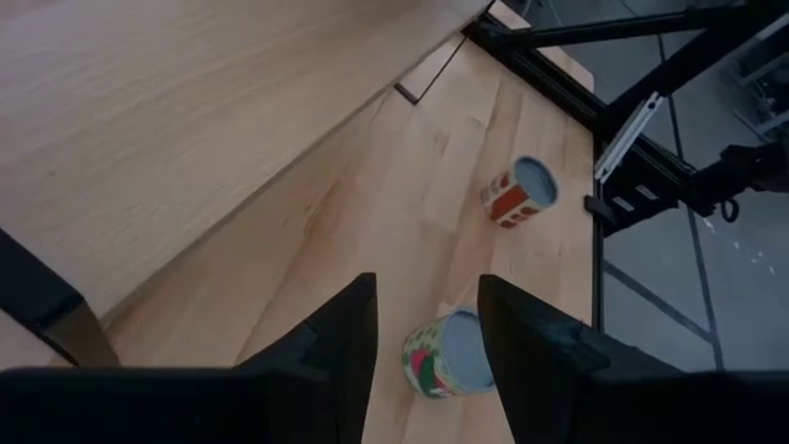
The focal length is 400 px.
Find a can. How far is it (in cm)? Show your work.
Location: (522, 191)
Opposite edges: (485, 210), (550, 173)
Size in pixels = √((550 - 485)² + (210 - 173)²) = 75 px
Actual size ≈ 8.5 cm
Depth = focal length · actual size / size in pixels = 400 · 8.5 / 75 = 45.3 cm
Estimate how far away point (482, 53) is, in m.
0.621
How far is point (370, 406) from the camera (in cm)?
30.4
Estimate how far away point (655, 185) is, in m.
0.700
